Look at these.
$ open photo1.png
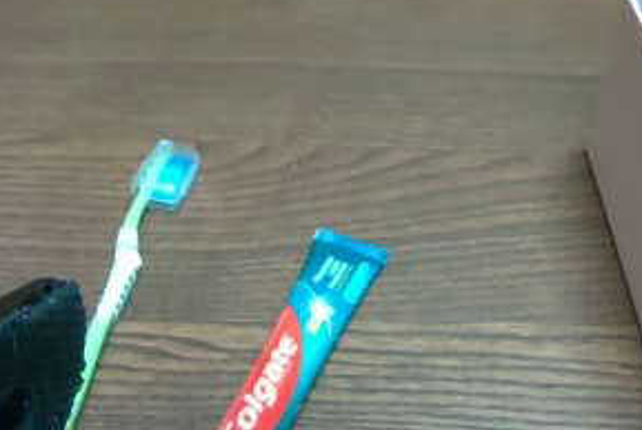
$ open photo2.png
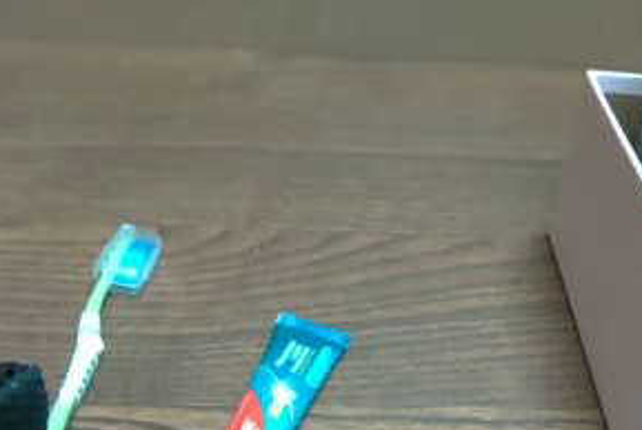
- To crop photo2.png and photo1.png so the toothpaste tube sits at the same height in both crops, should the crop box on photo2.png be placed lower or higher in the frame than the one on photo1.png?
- lower
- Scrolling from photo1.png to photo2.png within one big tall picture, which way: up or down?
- up
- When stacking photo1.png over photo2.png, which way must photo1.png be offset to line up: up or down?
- down
